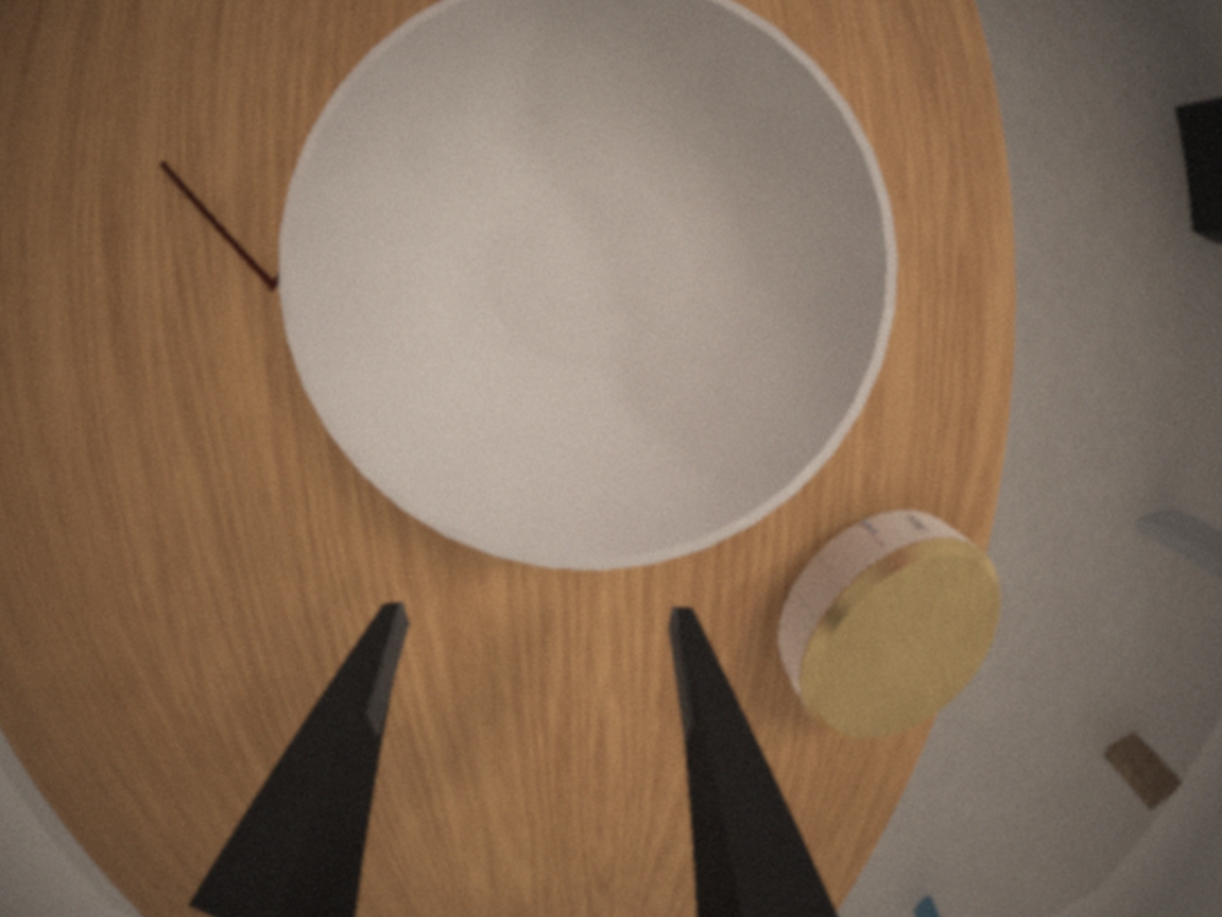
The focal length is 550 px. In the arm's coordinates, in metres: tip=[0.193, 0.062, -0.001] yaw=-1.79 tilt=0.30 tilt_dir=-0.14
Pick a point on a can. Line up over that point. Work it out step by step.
Can: pixel (888, 623)
Spot straight below the gripper: (554, 515)
Error right in the image ≈ 0.109 m
Error up in the image ≈ -0.026 m
Image right, in the arm's axes = (cos(yaw), sin(yaw)) = (cos(-1.79), sin(-1.79)) = (-0.217, -0.976)
Image up, in the arm's axes = (-sin(yaw), cos(yaw)) = (0.976, -0.217)
Move = error right × image right + error up × image up = 0.109 × (-0.217, -0.976) + (-0.026) × (0.976, -0.217) = (-0.049, -0.101) m
Target = tip + move = (0.193, 0.062) + (-0.049, -0.101) = (0.144, -0.039) m
Distance to move = √((-0.049)² + (-0.101)²) = 0.112 m
Already lined up (within 0.02 m)? 0.112 ≥ 0.02, so no
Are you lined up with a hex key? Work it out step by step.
Hex key: pixel (220, 229)
Spot straight below the gripper: (554, 515)
Error right in the image ≈ -0.119 m
Error up in the image ≈ 0.105 m
Image right, in the arm's axes = (cos(yaw), sin(yaw)) = (cos(-1.79), sin(-1.79)) = (-0.217, -0.976)
Image up, in the arm's axes = (-sin(yaw), cos(yaw)) = (0.976, -0.217)
Move = error right × image right + error up × image up = -0.119 × (-0.217, -0.976) + 0.105 × (0.976, -0.217) = (0.128, 0.093) m
Target = tip + move = (0.193, 0.062) + (0.128, 0.093) = (0.321, 0.155) m
Distance to move = √(0.128² + 0.093²) = 0.158 m
Lined up (within 0.02 m)? 0.158 ≥ 0.02, so no
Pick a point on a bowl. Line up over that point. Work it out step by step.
Bowl: pixel (587, 268)
Spot straight below the gripper: (554, 515)
Error right in the image ≈ 0.011 m
Error up in the image ≈ 0.079 m
Image right, in the arm's axes = (cos(yaw), sin(yaw)) = (cos(-1.79), sin(-1.79)) = (-0.217, -0.976)
Image up, in the arm's axes = (-sin(yaw), cos(yaw)) = (0.976, -0.217)
Move = error right × image right + error up × image up = 0.011 × (-0.217, -0.976) + 0.079 × (0.976, -0.217) = (0.075, -0.028) m
Target = tip + move = (0.193, 0.062) + (0.075, -0.028) = (0.268, 0.034) m
Distance to move = √(0.075² + (-0.028)²) = 0.080 m
Already lined up (within 0.02 m)? 0.080 ≥ 0.02, so no
